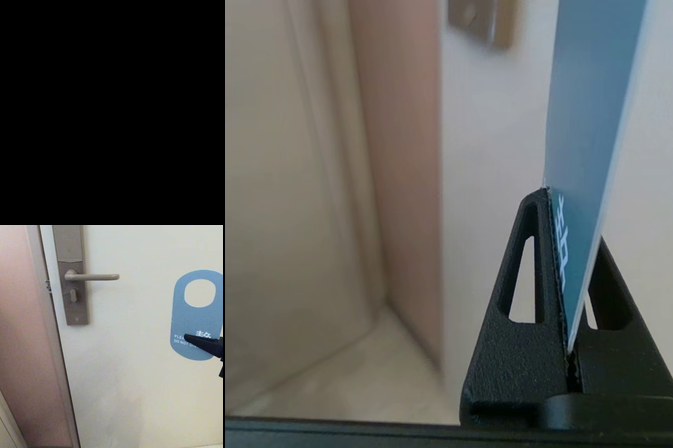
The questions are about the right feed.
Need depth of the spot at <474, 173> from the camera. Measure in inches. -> 19.8 inches
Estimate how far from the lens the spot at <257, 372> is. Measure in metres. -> 0.933 metres
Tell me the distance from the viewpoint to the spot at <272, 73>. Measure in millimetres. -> 663 millimetres
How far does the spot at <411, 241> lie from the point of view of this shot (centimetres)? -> 83.3 centimetres
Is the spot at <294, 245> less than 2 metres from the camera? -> yes
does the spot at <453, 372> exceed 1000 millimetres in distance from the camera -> no
